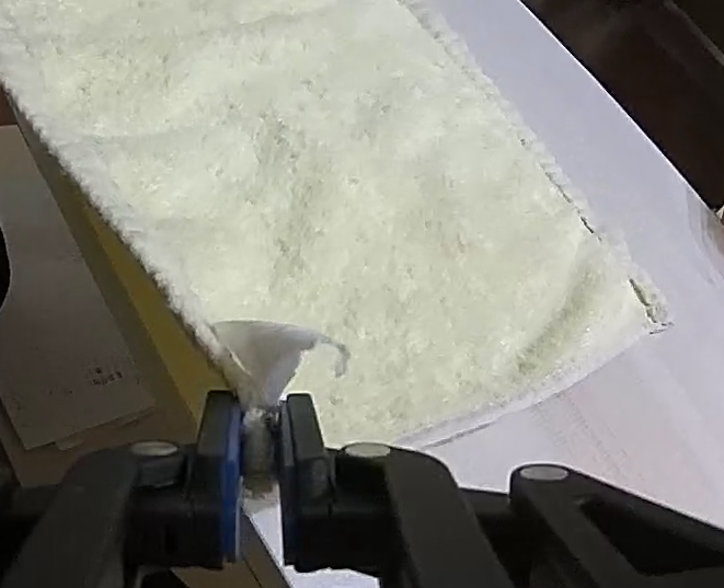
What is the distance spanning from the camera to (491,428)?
0.910ft

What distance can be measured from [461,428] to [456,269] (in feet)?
0.215

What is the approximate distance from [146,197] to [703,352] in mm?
281

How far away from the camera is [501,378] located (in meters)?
0.288

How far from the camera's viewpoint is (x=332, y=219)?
0.938ft

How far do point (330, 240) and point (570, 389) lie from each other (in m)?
0.113

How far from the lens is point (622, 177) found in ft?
1.500

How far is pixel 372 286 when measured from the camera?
10.99 inches

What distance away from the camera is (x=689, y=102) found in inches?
105.50

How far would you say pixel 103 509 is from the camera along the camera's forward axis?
0.261 feet

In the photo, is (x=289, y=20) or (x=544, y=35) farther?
(x=544, y=35)

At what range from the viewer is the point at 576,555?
0.074 meters

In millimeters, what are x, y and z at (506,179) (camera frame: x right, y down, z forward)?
(64, -49, 353)

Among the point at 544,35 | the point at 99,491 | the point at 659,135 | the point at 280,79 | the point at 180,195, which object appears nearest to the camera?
the point at 99,491

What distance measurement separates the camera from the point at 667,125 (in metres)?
2.412

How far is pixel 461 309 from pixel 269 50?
13.1 centimetres

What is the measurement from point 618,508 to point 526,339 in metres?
0.222

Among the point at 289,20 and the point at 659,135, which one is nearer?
the point at 289,20

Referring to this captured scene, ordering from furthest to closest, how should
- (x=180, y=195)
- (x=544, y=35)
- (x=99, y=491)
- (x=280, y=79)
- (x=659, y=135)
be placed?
(x=659, y=135)
(x=544, y=35)
(x=280, y=79)
(x=180, y=195)
(x=99, y=491)

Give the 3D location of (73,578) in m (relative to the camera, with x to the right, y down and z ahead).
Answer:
(-0.024, 0.025, 0.065)

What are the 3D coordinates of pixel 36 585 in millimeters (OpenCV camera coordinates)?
(-27, 26, 64)

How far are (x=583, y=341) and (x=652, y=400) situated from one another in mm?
45
